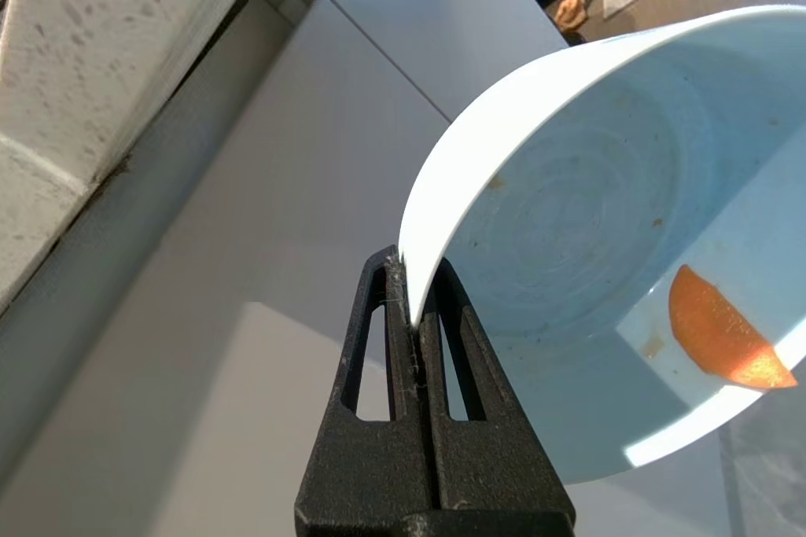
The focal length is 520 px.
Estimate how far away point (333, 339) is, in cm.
27.7
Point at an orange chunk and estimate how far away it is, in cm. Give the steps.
Position in the image: (719, 333)
Endpoints: (698, 365), (745, 318)
Size in the image = √((745 − 698)² + (365 − 318)²) = 66 px
Physical size ≈ 2.0 cm
Distance from the camera = focal length × physical size ÷ size in the image = 520 × 2.0 ÷ 66 = 15.8 cm
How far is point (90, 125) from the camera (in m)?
0.176
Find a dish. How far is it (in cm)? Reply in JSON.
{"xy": [590, 220], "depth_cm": 16.8}
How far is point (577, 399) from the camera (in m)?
0.179
